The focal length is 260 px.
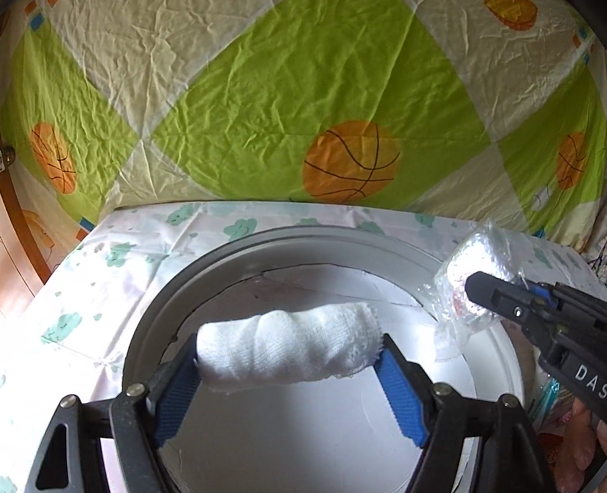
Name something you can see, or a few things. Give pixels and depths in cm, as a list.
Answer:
- round grey tray (380, 251): 24.5 cm
- rolled white cloth (288, 345): 8.5 cm
- table (86, 276): 25.7 cm

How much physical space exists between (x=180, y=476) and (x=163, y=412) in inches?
3.92

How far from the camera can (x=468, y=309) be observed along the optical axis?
0.431ft

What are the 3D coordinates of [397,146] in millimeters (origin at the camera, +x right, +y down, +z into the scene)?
(139, -150, 343)

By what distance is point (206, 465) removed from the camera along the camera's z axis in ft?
0.36

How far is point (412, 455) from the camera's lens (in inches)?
4.89

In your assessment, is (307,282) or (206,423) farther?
(307,282)

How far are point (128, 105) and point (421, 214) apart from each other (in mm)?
514

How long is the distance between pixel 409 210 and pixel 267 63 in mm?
334

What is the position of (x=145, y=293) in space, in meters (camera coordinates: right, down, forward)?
(-0.177, 0.050, 0.246)

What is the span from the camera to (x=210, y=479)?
0.10 metres

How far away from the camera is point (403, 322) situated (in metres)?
0.22

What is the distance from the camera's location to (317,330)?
89 mm

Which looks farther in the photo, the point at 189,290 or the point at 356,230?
the point at 356,230

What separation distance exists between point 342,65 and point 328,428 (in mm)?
384

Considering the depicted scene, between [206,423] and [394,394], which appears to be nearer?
[394,394]

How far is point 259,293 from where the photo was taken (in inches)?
9.69

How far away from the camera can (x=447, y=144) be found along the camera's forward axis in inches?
13.29
